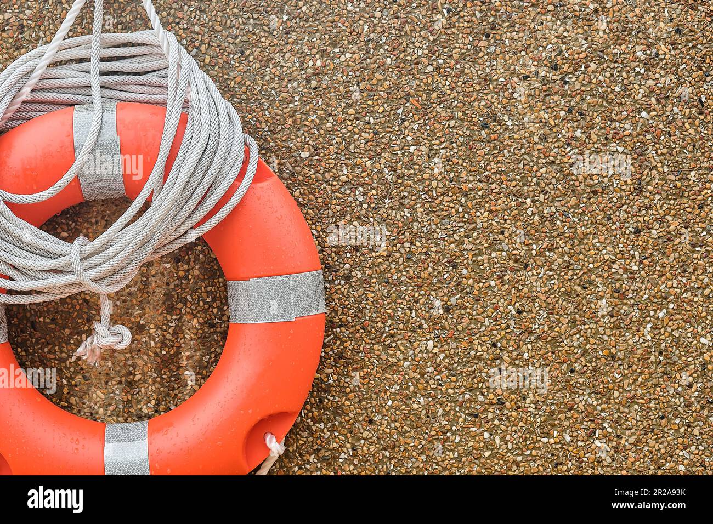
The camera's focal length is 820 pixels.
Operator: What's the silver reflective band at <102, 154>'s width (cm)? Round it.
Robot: Something like 8 centimetres.
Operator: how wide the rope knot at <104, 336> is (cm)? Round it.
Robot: My estimate is 7 centimetres.
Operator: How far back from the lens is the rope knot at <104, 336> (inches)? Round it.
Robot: 57 inches, roughly.
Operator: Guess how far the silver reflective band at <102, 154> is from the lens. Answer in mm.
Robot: About 1399 millimetres.
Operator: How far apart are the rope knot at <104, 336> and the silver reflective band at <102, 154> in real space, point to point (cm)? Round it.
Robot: Just about 32 centimetres.
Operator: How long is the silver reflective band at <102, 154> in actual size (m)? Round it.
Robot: I'd put the silver reflective band at <102, 154> at 0.16 metres.
